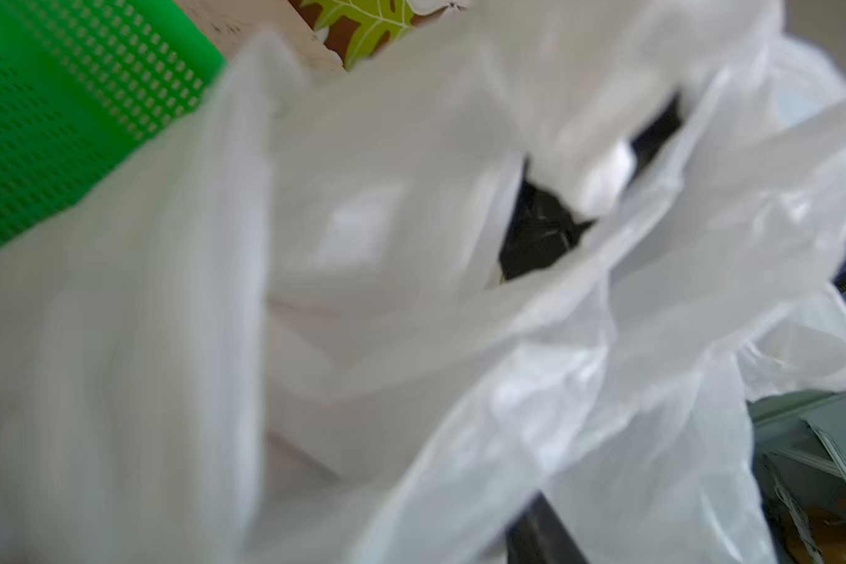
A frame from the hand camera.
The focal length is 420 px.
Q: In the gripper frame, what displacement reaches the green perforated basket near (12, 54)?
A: Left by 275 millimetres, then up by 65 millimetres, then forward by 244 millimetres.
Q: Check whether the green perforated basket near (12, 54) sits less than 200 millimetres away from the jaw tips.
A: No.
